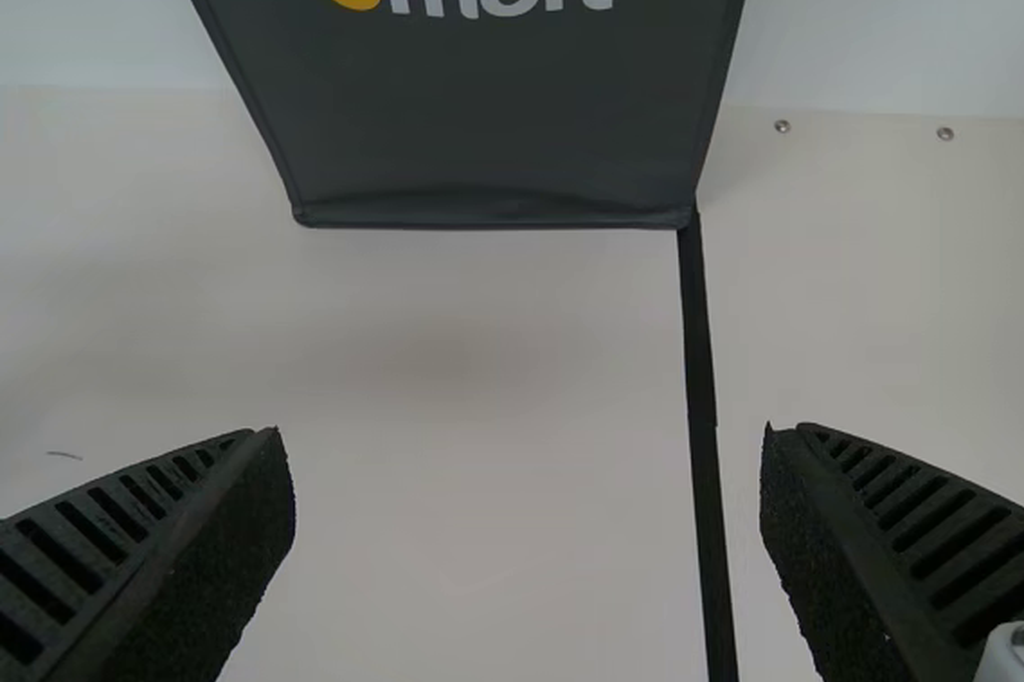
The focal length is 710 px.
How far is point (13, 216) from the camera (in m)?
0.518
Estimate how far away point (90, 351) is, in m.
0.474
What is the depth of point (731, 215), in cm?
54.7
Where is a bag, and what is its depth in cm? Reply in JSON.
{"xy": [418, 96], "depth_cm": 41.3}
